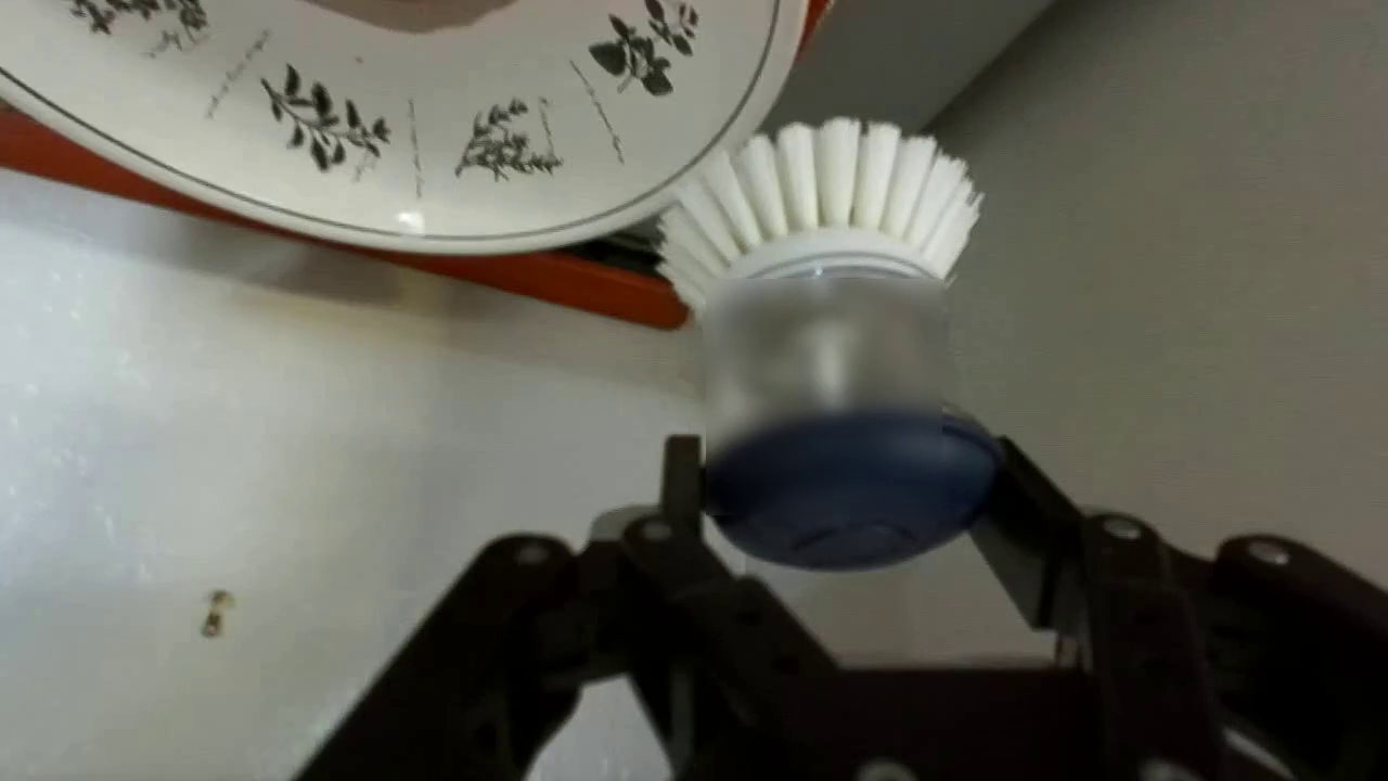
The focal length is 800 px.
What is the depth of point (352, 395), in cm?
46.5
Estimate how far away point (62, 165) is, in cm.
43.2
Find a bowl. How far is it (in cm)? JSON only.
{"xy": [435, 202], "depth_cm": 38.7}
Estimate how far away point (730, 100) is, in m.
0.318
